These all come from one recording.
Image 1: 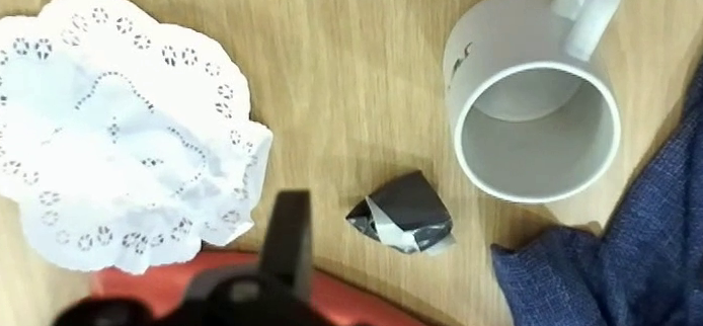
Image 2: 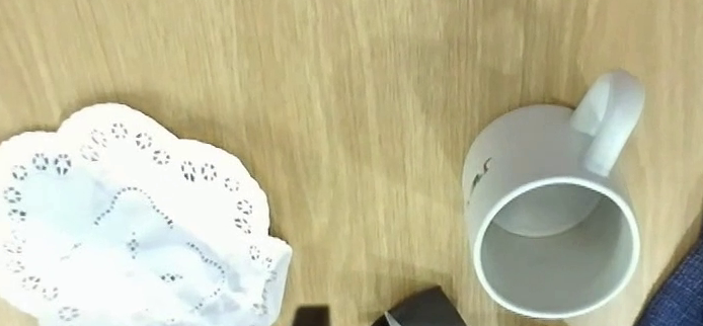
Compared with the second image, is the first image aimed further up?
no

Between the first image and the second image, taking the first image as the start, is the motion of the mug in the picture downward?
yes

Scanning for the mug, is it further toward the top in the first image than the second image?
yes

